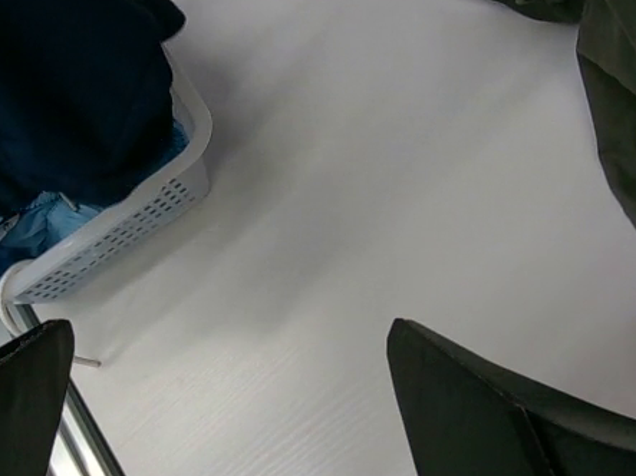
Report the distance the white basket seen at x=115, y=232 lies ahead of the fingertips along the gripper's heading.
About 23.1 cm, forward only.
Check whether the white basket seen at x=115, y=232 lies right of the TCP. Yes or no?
no
